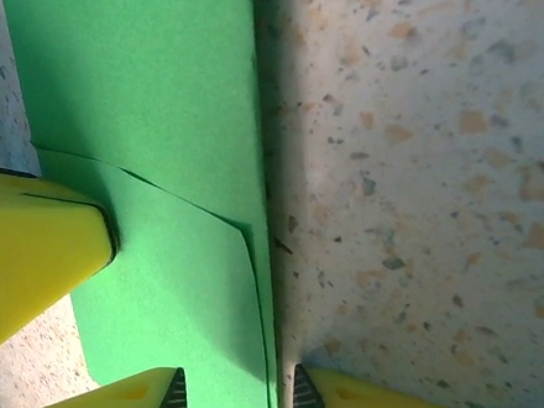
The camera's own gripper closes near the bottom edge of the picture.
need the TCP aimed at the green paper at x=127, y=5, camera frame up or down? up
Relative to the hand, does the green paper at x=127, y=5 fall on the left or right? left
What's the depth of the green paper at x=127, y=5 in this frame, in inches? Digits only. 3.5
